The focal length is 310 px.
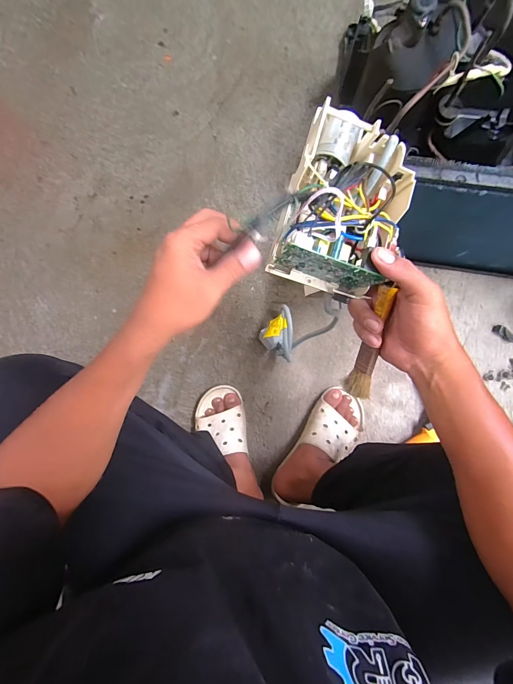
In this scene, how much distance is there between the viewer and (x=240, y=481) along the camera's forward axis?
56.8cm

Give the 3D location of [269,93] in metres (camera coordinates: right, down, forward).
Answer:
(0.030, -0.578, 0.720)

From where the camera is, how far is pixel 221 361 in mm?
697

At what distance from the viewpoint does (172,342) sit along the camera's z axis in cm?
70.8

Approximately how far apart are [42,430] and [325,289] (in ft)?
1.104

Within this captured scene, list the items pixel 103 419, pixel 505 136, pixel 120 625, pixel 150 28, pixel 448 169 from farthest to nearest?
pixel 150 28
pixel 505 136
pixel 448 169
pixel 103 419
pixel 120 625

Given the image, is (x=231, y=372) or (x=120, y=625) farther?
(x=231, y=372)

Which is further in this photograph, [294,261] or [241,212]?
[241,212]

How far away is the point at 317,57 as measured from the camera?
0.740 m

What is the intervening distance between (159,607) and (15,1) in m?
1.319

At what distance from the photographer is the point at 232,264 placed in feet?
0.959

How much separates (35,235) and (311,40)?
0.805 metres

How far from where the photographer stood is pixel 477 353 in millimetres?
675

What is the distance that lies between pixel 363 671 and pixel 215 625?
10.8 cm

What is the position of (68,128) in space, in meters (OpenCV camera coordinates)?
(-0.461, -0.525, 0.759)

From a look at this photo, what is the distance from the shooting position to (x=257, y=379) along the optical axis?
2.274 feet

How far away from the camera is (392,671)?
214mm

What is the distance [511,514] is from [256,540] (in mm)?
234

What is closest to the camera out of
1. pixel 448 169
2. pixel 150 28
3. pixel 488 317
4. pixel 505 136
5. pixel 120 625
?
pixel 120 625

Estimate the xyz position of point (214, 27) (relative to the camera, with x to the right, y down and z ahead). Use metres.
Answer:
(-0.103, -0.765, 0.752)

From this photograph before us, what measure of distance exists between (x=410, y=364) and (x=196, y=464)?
30.2 cm

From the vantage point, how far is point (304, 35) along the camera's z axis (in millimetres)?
747
